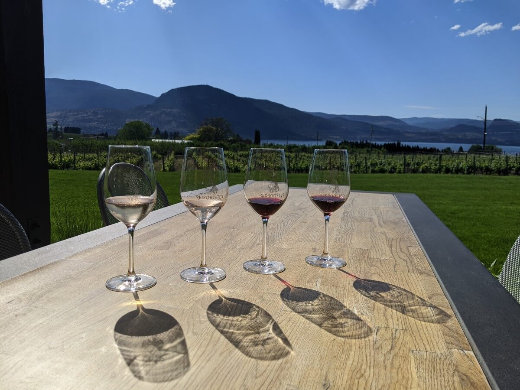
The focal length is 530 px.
Which of these is bigger in the real scene: the wine glass stem at (131, 251) or the glass of white wine at (129, 203)? -> The glass of white wine
If you measured the glass of red wine at (265, 198) with a tape, what would you get along its longest side? -> ~8.2 in
Hey, how wide's the wine glass stem at (131, 251)? -> ~0.3 in
What's the glass of red wine at (265, 198)'s width? -> ~2.7 in
How wide is the glass of white wine at (129, 203), so I know how far to open the claw? -> ~2.9 in
